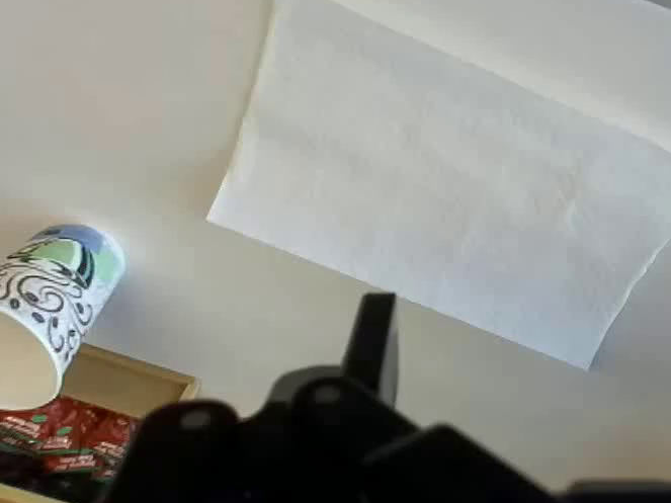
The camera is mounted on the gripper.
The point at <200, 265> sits 563 millimetres from the camera.
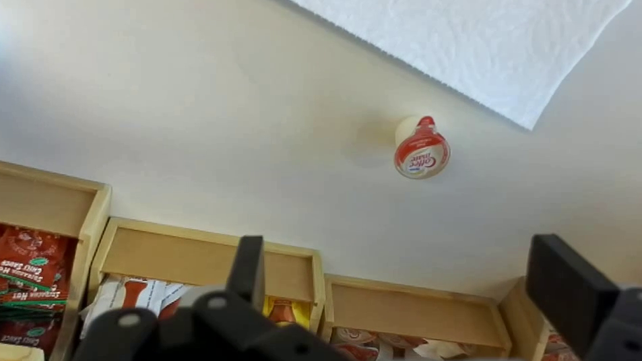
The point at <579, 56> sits 300 millimetres from the camera.
